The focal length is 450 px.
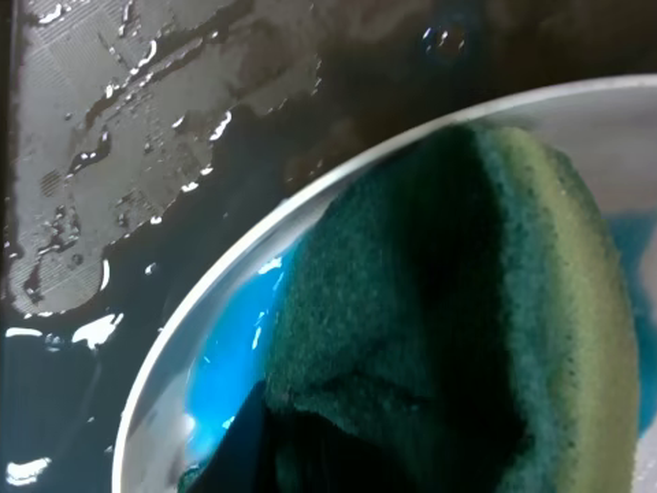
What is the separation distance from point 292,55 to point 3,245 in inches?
2.81

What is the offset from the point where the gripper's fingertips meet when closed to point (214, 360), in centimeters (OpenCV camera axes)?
(-1.8, -0.8, 0.4)

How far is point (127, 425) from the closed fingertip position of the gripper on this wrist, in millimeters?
42

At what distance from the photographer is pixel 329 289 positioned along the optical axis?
0.283 feet

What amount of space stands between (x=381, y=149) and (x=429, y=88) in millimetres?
15

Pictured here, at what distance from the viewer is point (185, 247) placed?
0.093 metres

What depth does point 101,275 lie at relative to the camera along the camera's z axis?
0.093 metres

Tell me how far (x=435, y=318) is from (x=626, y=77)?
0.058m

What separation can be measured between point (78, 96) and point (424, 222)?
69mm

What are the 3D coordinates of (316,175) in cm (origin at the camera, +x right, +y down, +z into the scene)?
(-0.3, -1.4, 9.1)

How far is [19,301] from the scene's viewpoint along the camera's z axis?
0.094m

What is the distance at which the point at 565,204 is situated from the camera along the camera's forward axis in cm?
8.6

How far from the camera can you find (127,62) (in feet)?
0.258

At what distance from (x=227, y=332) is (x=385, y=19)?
6.9cm

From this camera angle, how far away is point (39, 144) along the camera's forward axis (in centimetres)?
8.2

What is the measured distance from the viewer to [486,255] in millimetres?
84

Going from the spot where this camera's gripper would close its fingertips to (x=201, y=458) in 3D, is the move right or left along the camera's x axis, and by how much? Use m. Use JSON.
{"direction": "left", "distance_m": 0.023}

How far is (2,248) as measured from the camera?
0.089 metres

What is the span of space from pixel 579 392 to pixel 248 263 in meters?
0.071

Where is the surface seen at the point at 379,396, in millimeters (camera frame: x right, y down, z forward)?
(10, 30, 88)

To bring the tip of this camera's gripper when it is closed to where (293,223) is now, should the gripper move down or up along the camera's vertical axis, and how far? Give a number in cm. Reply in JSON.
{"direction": "up", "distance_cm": 3.9}

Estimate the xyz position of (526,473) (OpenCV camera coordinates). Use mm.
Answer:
(38, 44, 88)

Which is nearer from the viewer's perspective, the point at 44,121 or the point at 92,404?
the point at 44,121

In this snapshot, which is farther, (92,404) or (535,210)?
(92,404)
